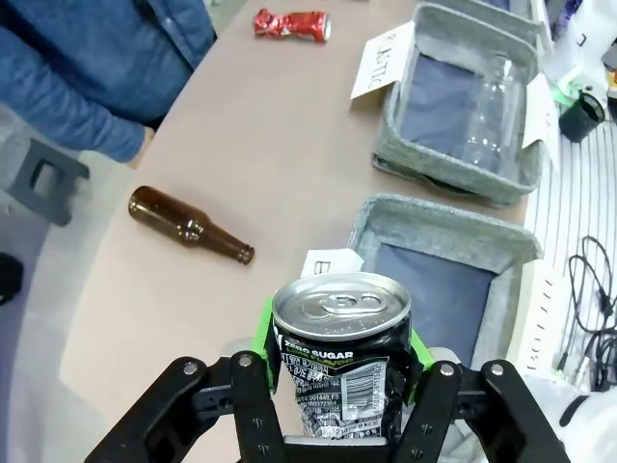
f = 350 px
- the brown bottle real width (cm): 4.8
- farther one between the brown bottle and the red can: red can
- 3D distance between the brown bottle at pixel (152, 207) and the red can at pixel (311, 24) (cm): 39.0
